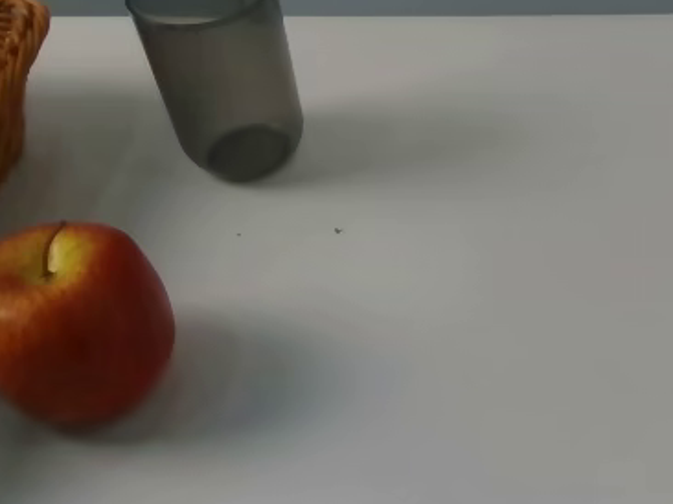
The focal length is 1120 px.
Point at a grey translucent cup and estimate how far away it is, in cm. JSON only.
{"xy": [216, 61], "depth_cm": 52.2}
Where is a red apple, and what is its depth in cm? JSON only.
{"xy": [67, 322], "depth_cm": 42.5}
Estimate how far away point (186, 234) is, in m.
0.546
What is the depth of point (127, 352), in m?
0.447
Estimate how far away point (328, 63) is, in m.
0.636
